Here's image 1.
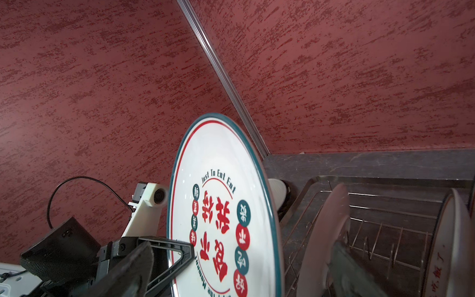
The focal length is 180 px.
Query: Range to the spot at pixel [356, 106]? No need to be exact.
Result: 52 cm
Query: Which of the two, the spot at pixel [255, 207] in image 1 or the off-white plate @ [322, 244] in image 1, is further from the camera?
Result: The off-white plate @ [322, 244] in image 1
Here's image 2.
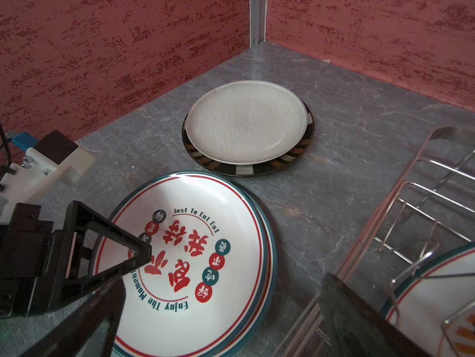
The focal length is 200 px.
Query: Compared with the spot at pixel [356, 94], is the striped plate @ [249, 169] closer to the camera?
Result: Yes
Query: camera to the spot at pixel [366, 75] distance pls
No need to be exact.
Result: 45 cm
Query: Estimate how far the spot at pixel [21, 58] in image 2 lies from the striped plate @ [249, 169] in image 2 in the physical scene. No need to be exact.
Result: 43 cm
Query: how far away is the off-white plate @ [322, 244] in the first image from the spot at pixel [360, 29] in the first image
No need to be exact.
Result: 46 cm
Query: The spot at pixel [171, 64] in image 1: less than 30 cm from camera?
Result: No
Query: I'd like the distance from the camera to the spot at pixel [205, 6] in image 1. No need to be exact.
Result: 72 cm
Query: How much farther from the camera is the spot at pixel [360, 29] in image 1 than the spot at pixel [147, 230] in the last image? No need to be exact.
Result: 17 cm
